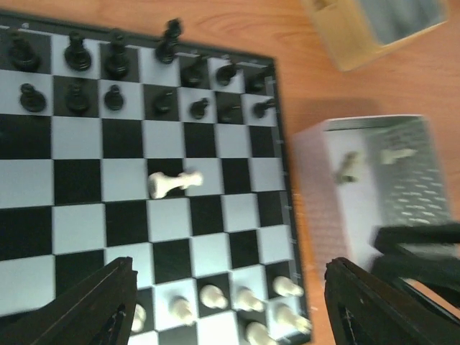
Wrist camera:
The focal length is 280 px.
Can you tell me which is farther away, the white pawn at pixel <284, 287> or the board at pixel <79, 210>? The white pawn.
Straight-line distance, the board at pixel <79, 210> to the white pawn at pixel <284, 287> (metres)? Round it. 0.18 m.
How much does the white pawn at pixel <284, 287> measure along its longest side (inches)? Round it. 1 in.
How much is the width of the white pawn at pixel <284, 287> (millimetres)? 15 mm.
